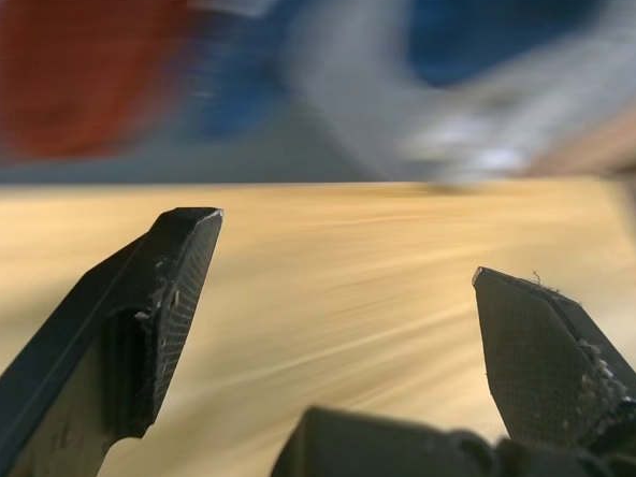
Of the spot at (133,295) and the spot at (365,384), which lies nearer to the camera?
(A) the spot at (365,384)
(B) the spot at (133,295)
Answer:
B
What's the depth to the spot at (158,314)?
(A) 3.2 centimetres
(B) 6.3 centimetres
(C) 1.6 centimetres
Answer:
B
Is the spot at (175,293) more remote from the camera than the spot at (207,222)?
(A) No
(B) Yes
Answer:
A
How far into the scene is the spot at (388,433), counting from the camera?
(A) 2.7 centimetres
(B) 5.2 centimetres
Answer:
B
How far is the spot at (532,393) from where the picture was taken?
(A) 7.8 centimetres
(B) 14.2 centimetres
Answer:
A
